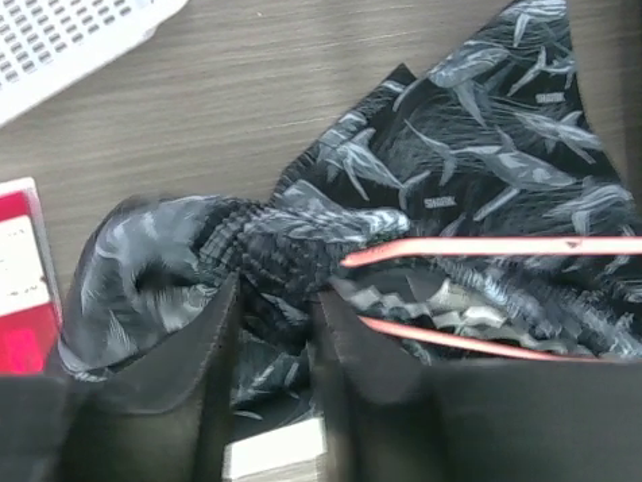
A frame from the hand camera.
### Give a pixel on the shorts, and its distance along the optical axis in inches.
(494, 166), 18.8 inches

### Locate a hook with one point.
I can't see the hook here.

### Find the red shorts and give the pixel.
I can't find the red shorts in this picture.

